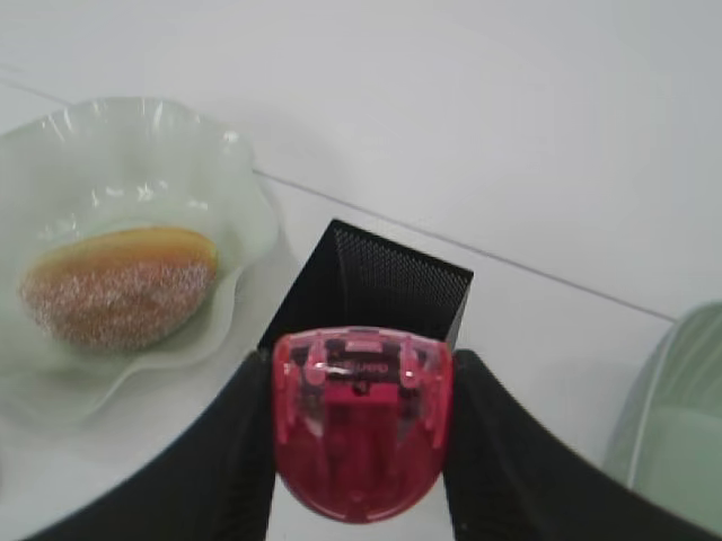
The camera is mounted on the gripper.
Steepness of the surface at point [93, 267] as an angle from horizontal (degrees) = 5
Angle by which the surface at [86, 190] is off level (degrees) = 50
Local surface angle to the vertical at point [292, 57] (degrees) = 90
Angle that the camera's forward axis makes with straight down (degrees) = 29
